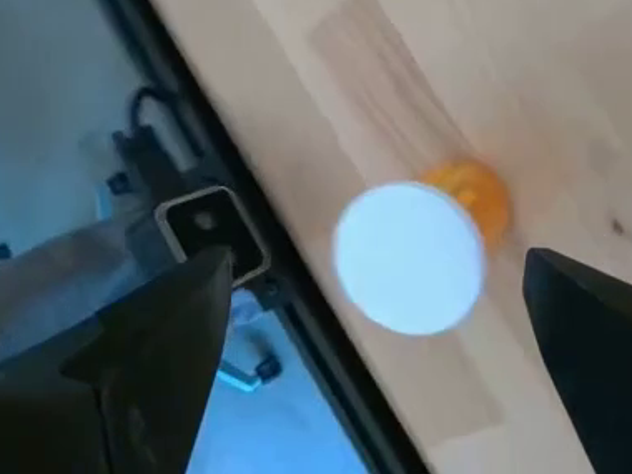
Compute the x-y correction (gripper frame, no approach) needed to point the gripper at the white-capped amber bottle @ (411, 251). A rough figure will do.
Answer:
right 10mm; down 20mm
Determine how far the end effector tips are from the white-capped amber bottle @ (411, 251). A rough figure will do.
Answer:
49mm
